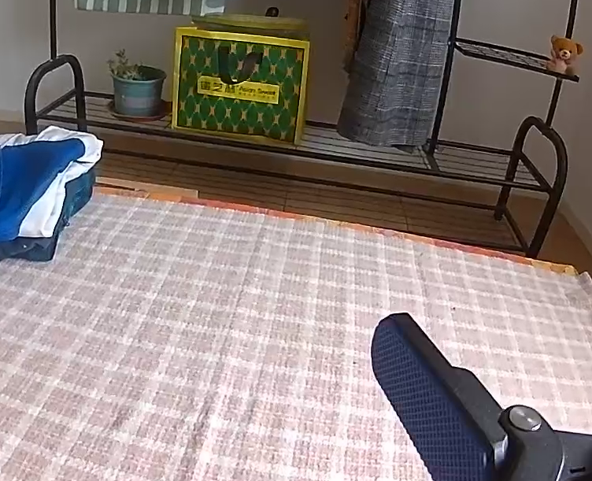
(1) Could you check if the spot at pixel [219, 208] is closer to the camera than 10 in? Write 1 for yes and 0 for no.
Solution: 0
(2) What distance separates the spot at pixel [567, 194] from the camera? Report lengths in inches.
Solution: 64.5 in.
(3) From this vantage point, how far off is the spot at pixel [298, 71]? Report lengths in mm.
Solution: 1096 mm.
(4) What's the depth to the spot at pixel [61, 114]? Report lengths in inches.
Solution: 50.3 in.
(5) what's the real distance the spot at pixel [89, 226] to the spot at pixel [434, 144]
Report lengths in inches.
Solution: 38.0 in.
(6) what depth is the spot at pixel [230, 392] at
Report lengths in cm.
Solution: 46.5 cm.
